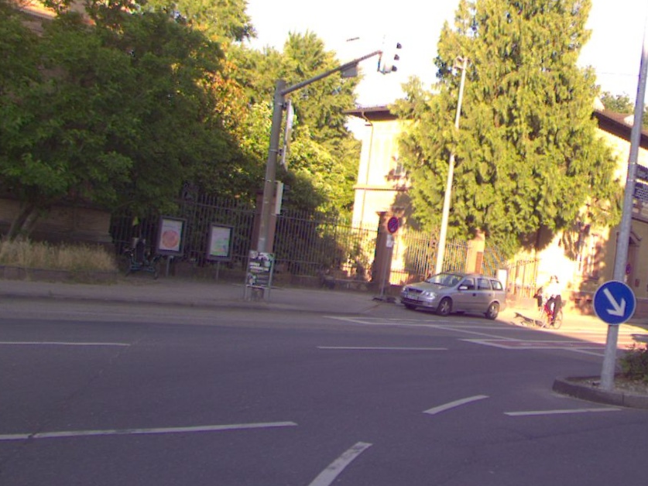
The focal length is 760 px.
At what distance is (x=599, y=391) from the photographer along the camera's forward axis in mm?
9363

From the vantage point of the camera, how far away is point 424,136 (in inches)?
1327

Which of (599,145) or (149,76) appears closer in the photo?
(149,76)

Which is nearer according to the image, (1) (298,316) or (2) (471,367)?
(2) (471,367)

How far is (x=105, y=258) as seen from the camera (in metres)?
20.4

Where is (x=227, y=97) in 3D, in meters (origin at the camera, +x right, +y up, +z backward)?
(-3.30, 5.02, -28.83)

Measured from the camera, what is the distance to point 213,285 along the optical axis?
81.4 ft

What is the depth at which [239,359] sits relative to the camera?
10172 millimetres

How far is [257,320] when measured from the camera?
1749 centimetres

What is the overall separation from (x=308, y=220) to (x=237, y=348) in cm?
1817

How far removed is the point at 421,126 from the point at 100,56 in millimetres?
18167

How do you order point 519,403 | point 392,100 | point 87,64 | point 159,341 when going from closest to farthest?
point 519,403, point 159,341, point 87,64, point 392,100

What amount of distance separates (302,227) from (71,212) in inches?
353

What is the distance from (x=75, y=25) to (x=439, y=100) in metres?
16.6

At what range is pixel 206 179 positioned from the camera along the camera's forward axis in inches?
1073

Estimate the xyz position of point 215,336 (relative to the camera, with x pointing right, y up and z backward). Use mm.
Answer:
(-1647, -1431, -12664)

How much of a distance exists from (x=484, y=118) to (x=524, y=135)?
1.99 meters

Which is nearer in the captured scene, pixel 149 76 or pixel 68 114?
pixel 68 114

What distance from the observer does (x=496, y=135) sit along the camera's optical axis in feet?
103

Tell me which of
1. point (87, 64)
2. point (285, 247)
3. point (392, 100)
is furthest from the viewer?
point (392, 100)

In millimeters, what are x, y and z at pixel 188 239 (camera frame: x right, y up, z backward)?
(-4549, 103, -28147)

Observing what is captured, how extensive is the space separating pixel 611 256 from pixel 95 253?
28640 millimetres

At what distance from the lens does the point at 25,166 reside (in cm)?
1824
